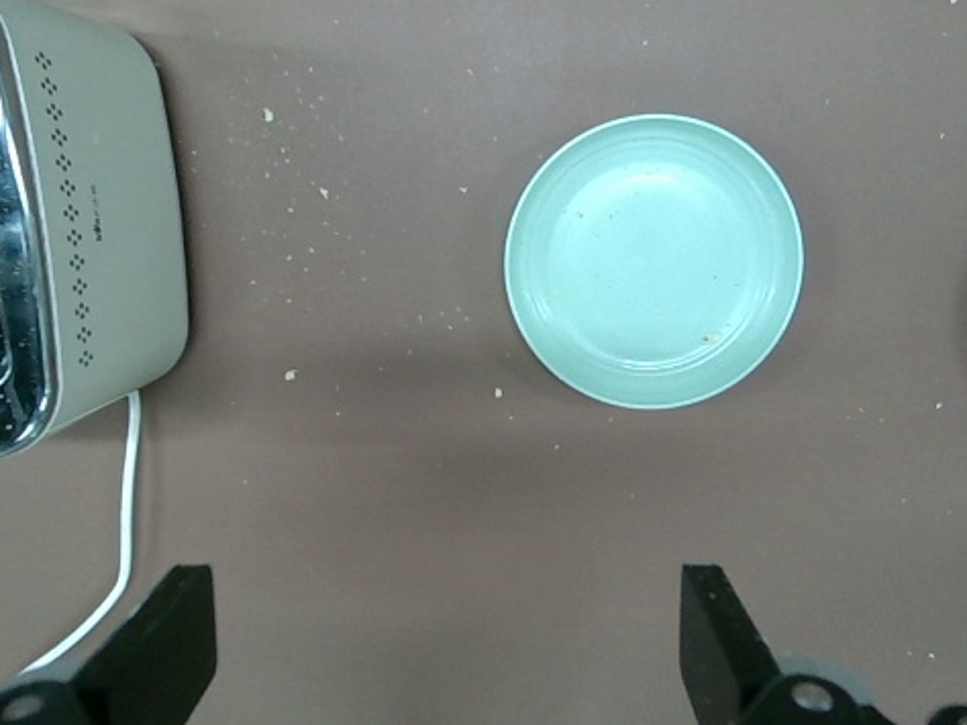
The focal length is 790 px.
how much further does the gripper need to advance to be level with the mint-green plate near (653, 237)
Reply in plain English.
Only counting the approach direction, the mint-green plate near (653, 237) is forward of the fingertip plane by 38.4 cm.

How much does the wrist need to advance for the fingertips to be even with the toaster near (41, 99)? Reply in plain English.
The along-axis distance from the fingertips to the toaster near (41, 99) works out to 24.7 cm.

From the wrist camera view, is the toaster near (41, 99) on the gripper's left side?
Yes

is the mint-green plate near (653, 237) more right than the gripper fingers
Yes

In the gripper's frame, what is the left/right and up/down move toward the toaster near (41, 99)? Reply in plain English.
Aligning the claw with the toaster near (41, 99) in gripper coordinates takes 22.3 cm to the left and 13.4 cm up.

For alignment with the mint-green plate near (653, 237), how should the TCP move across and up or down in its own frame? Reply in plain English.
In the tool frame, pointing the fingers straight at the mint-green plate near (653, 237) calls for a shift of 11.4 cm to the right and 5.9 cm up.

